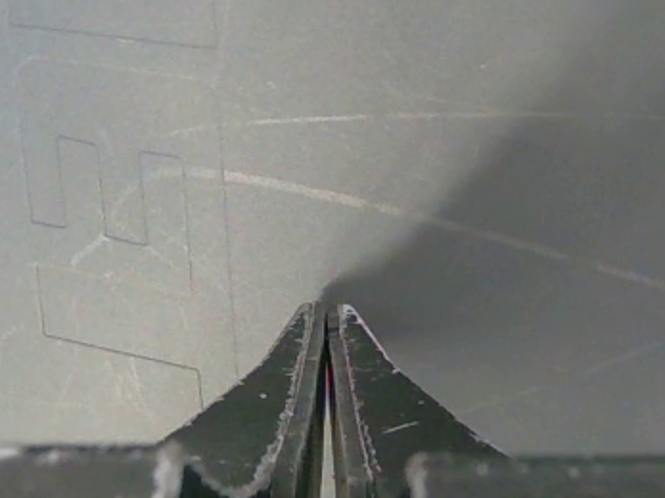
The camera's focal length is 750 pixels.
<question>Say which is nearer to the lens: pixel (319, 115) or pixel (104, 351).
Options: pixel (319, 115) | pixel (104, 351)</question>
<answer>pixel (319, 115)</answer>
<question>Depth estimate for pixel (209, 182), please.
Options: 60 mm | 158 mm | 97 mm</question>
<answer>158 mm</answer>
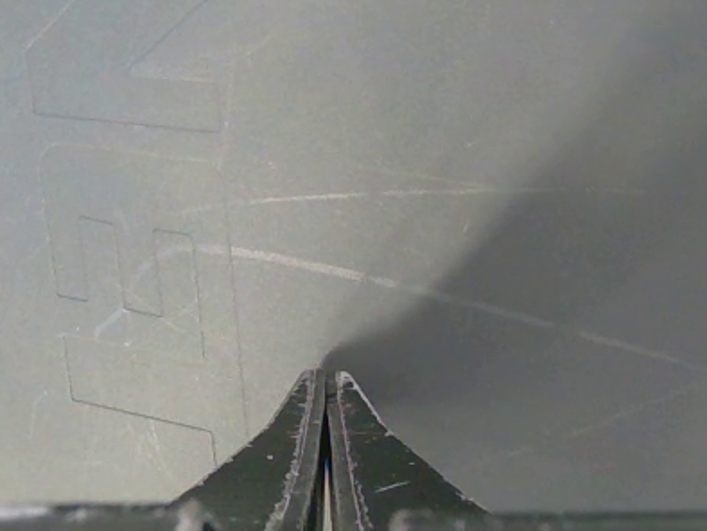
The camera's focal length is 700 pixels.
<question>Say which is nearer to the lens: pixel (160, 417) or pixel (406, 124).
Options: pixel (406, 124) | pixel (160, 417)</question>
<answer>pixel (406, 124)</answer>
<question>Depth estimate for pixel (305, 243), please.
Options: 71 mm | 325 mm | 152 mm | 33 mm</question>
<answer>152 mm</answer>
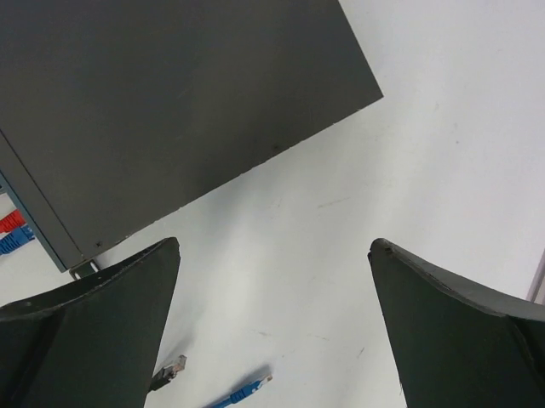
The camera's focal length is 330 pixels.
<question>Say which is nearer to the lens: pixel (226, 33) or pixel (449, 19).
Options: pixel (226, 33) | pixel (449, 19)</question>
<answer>pixel (226, 33)</answer>
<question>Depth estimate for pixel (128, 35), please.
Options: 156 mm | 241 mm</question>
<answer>241 mm</answer>
